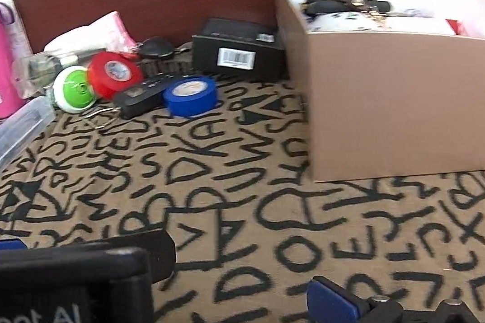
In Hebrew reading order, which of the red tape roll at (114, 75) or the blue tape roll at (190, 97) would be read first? The blue tape roll.
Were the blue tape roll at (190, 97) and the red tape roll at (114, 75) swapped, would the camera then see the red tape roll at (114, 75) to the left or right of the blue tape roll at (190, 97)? Right.
